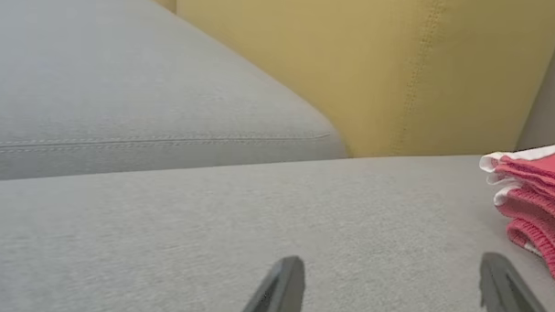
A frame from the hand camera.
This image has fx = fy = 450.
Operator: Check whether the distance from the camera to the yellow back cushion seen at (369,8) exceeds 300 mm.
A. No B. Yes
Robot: B. Yes
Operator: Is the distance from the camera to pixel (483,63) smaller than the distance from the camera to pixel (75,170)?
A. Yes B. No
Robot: B. No
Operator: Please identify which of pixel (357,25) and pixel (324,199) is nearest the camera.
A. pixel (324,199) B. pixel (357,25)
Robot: A. pixel (324,199)
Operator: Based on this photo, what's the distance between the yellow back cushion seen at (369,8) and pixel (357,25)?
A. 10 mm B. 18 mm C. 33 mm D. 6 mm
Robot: C. 33 mm
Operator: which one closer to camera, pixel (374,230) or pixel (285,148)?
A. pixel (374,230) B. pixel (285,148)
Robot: A. pixel (374,230)
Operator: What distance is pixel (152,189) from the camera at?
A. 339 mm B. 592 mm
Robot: A. 339 mm
